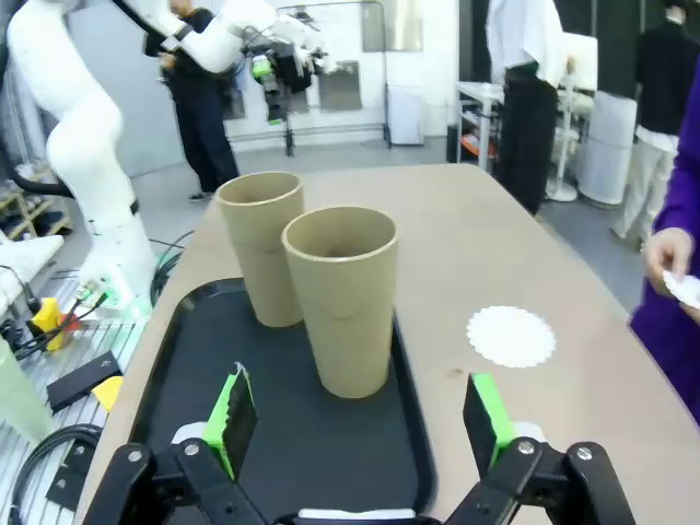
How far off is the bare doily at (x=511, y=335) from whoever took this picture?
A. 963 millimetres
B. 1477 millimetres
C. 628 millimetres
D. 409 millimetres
D
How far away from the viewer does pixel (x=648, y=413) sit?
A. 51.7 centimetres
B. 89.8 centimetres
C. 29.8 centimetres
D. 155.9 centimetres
C
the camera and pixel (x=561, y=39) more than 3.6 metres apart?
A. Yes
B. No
B
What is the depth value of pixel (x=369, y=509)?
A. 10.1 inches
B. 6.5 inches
A
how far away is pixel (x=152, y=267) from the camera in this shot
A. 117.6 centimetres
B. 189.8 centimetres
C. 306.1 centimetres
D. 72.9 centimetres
D
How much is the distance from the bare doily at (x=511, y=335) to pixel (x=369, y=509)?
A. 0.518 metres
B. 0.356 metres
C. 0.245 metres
C
